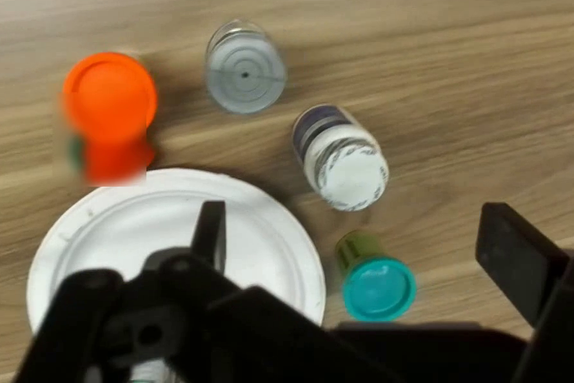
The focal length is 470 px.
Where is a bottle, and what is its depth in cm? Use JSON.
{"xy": [340, 159], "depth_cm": 25.8}
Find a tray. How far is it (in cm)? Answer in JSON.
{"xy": [266, 244], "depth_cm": 36.0}
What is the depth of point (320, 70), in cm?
32.5
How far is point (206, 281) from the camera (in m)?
0.11
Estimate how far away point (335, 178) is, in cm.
26.1
